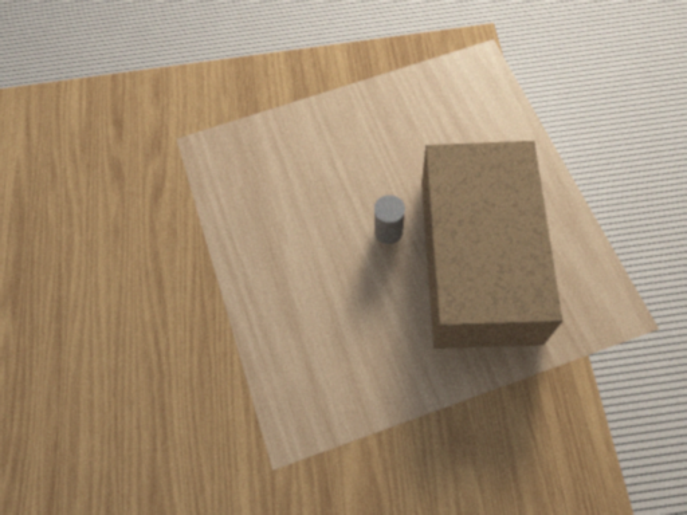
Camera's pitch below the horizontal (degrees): 66°
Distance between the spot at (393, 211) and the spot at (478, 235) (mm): 88 mm
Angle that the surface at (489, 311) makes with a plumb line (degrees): 90°
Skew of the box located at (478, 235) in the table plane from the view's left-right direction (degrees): 89°
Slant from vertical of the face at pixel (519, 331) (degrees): 0°
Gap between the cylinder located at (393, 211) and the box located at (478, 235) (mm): 22 mm
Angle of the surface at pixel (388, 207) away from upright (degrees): 90°
